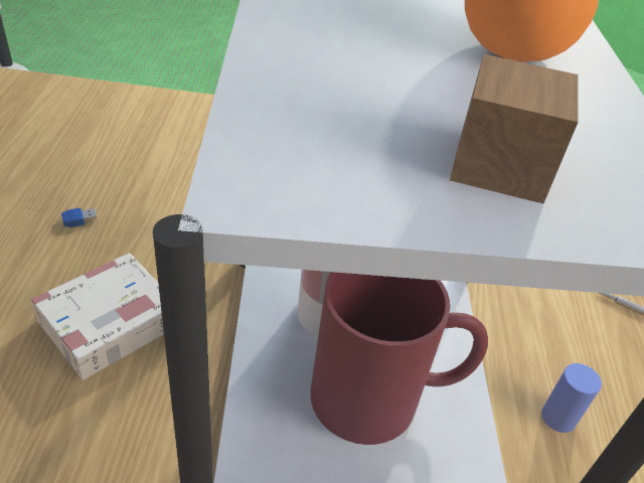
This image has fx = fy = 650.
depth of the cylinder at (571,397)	46.6 cm
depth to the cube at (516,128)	22.2 cm
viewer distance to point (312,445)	45.1 cm
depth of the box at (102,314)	50.1 cm
